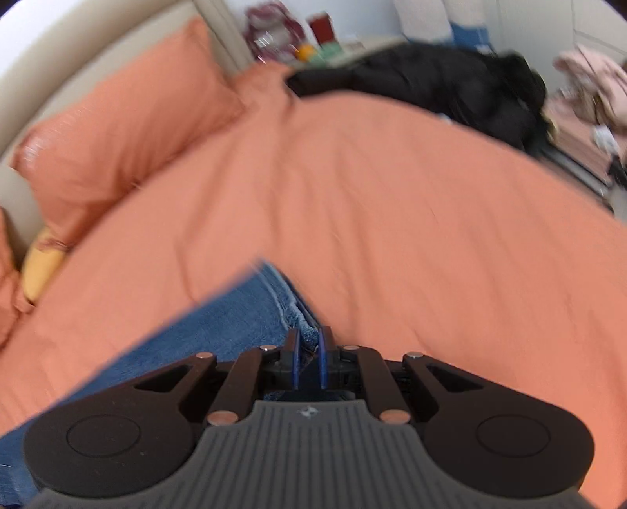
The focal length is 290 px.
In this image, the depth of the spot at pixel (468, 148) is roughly 331 mm.
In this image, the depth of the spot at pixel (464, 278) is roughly 238 mm.
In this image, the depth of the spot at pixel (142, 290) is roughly 374 mm.
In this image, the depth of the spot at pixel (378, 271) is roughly 272 mm.
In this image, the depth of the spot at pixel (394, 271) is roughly 267 mm.
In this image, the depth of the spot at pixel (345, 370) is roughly 91 mm.
